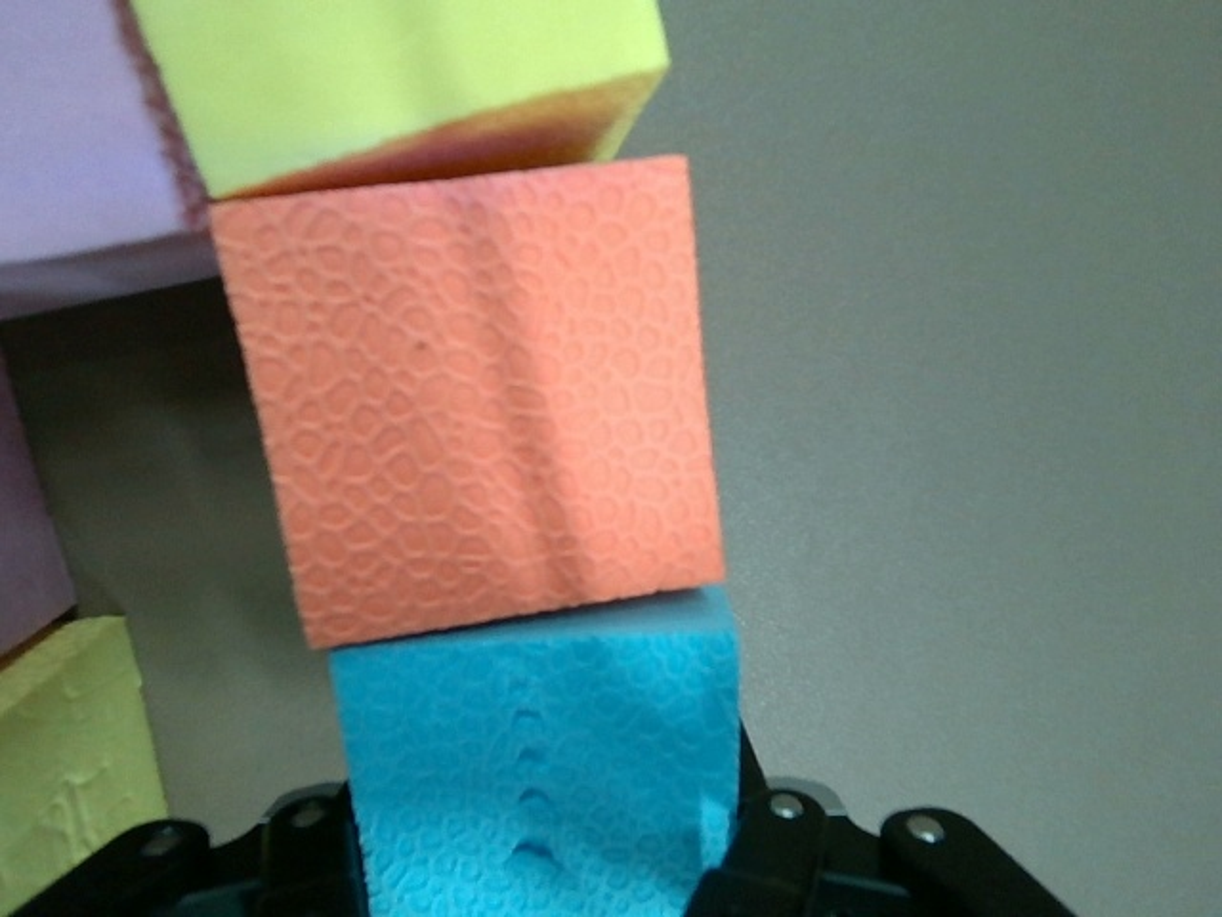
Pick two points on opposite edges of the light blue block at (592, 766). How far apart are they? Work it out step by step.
Physical span ≈ 5.6 cm
Endpoints: (356, 806), (737, 743)
Span in pixels = √((737 - 356)² + (806 - 743)²) = 386 px
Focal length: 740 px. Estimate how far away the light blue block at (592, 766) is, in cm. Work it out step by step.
Distance from the camera = focal length × physical span / span in pixels = 740 × 5.6 / 386 = 10.7 cm
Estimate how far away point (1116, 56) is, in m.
0.160
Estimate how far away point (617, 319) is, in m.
0.096
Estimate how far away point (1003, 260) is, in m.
0.166
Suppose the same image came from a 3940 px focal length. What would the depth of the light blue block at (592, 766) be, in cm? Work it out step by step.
Distance from the camera = focal length × physical span / span in pixels = 3940 × 5.6 / 386 = 57.2 cm
